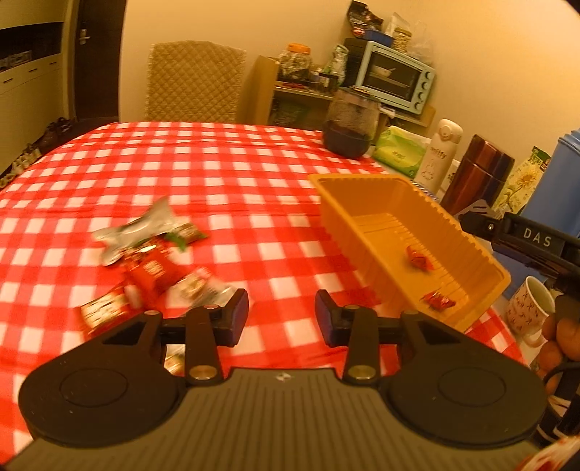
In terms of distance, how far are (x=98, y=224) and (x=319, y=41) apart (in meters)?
1.414

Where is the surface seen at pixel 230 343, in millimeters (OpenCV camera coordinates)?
(-19, 42, 93)

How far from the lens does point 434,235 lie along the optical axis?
0.387 m

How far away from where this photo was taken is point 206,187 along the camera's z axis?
405 mm

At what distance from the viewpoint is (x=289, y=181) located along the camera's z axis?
474 mm

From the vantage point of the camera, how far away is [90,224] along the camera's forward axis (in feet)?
0.944

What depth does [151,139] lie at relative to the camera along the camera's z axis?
1.666 feet

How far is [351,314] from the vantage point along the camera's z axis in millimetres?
97

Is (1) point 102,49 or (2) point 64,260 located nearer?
(2) point 64,260

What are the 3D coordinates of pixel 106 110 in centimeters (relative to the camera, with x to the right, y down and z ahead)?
(-195.9, -132.0, 234.3)

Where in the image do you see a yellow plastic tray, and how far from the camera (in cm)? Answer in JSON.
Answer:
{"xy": [363, 188], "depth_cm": 40.7}

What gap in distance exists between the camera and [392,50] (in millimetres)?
1012

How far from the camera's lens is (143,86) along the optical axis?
112.1 centimetres

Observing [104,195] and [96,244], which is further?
[104,195]

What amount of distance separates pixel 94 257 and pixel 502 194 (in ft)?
2.869

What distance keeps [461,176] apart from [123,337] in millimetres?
597

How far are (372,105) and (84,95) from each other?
313.8cm

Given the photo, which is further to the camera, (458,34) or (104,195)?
(458,34)

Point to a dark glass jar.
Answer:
(350, 127)
